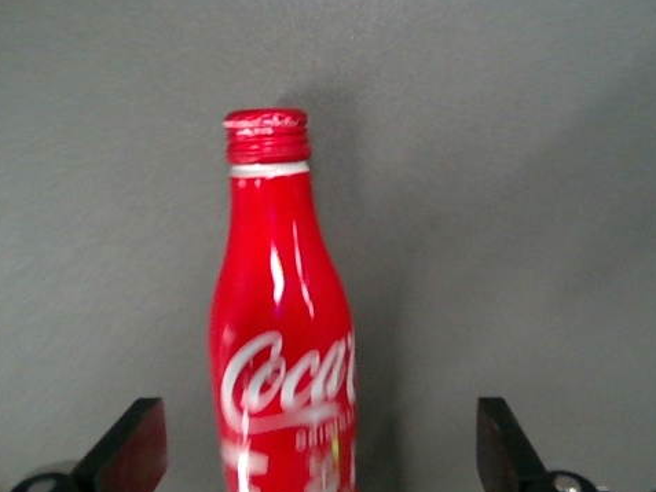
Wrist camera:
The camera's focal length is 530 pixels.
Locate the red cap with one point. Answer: column 267, row 131
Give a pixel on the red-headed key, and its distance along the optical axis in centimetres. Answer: no red-headed key in this image
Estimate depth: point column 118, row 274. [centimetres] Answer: 21.7
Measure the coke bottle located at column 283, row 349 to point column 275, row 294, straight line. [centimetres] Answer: 1.7
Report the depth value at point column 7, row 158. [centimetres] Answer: 20.8
